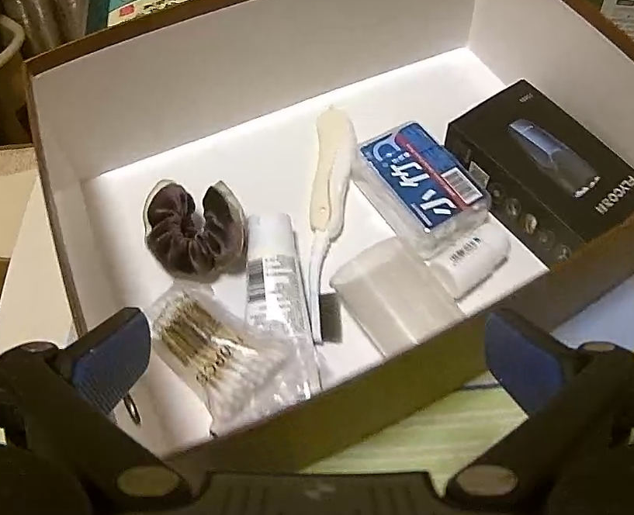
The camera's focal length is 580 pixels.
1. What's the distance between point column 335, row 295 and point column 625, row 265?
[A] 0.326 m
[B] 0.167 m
[B] 0.167 m
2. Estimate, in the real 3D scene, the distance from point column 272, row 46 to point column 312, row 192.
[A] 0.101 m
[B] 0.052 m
[A] 0.101 m
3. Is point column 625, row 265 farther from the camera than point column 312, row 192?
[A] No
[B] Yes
[A] No
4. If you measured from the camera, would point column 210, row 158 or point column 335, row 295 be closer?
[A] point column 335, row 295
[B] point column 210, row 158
[A] point column 335, row 295
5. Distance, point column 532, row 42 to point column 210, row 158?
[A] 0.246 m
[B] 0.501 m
[A] 0.246 m
